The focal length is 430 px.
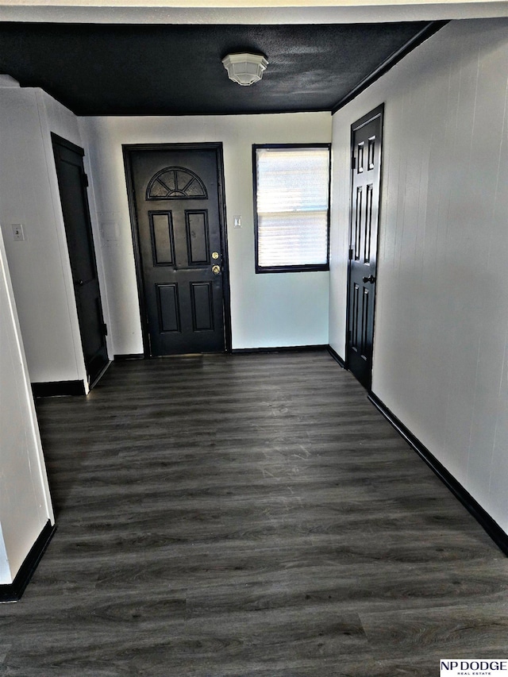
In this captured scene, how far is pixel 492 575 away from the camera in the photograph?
6.02 ft

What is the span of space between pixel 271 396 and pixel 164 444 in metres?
1.09

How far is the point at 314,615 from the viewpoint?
1.69 meters

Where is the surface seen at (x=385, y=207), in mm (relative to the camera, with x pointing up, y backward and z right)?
(969, -3213, 972)

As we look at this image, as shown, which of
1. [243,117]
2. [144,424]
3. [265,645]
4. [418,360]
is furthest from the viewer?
[243,117]

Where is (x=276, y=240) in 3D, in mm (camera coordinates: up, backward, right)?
(1058, -4707, 245)

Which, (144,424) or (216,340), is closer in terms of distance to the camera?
(144,424)

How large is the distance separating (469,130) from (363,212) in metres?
1.55

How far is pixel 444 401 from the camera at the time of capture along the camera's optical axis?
247 centimetres

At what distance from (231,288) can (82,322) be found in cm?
159

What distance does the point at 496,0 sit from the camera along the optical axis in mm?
1573

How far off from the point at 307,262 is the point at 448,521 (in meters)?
3.18

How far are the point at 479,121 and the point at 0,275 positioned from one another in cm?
227

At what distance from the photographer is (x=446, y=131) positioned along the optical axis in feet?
7.63

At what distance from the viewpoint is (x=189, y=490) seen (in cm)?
250

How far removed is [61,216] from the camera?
3.63m

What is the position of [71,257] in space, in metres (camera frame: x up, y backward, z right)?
(0.71, -3.82, -1.61)

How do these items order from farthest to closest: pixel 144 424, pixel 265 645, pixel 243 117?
pixel 243 117
pixel 144 424
pixel 265 645

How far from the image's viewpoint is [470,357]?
2.20 metres

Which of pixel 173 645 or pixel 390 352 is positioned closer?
pixel 173 645

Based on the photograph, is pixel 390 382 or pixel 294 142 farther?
pixel 294 142

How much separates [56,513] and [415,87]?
322 cm

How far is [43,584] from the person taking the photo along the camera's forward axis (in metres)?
1.88
